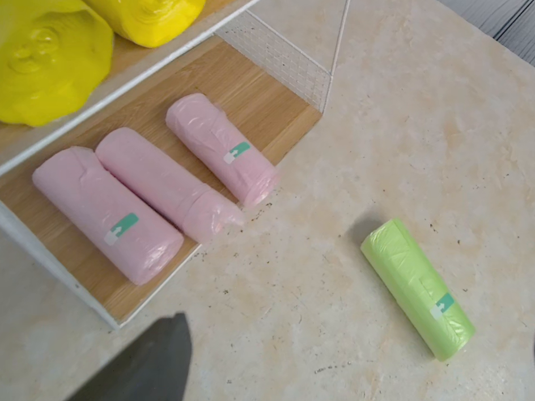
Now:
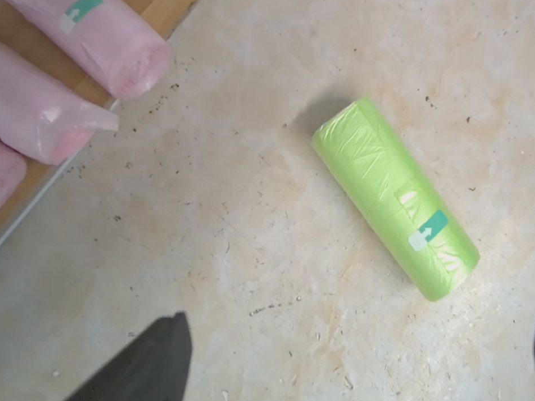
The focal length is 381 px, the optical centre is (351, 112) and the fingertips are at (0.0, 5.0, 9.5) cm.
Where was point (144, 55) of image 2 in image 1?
[267, 180]
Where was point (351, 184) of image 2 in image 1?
[389, 274]
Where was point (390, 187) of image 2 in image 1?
[416, 274]
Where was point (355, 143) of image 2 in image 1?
[393, 244]
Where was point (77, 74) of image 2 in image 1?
[225, 189]
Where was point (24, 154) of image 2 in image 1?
[188, 235]
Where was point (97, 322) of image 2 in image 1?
[206, 370]
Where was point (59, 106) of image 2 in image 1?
[222, 204]
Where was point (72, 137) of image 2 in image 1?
[216, 228]
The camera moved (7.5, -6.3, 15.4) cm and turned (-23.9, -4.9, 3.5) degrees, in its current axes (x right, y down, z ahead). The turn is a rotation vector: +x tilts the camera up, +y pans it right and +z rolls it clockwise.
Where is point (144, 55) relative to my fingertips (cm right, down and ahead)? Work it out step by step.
Same point in image 1: (267, 180)
Lens distortion: small
With the camera's turn undone = (267, 180) rotated by (23.9, 4.9, -3.5) degrees = (300, 23)
Shift in x = 300 - 144 = 156 px
Pixels from centre = 300 - 351 = -51 px
Depth = (focal length * move right - pixels from centre * move ahead) / shift = (381 * 7.5 - (-51) * 15.4) / 156 = (2857.5 - (-785.4)) / 156 = 3642.9 / 156 = 23.4 cm
Right of the camera ~ -12.8 cm
Down from the camera ~ -3.2 cm
From the fingertips = (right, down, depth) - fingertips = (-12.8, -3.2, 23.4) - (0.0, 5.0, 9.5) = (-12.8, -8.2, 13.9) cm
Between the fingers? no
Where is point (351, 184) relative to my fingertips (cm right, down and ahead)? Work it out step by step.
Same point in image 1: (389, 274)
Lens distortion: small, but non-square pixels can throw off triangulation
Depth by eye ~ 24.4 cm
Right of the camera ~ 0.0 cm
Down from the camera ~ 4.3 cm
From the fingertips = (right, down, depth) - fingertips = (0.0, 4.3, 24.4) - (0.0, 5.0, 9.5) = (0.0, -0.7, 14.9) cm
Between the fingers? no
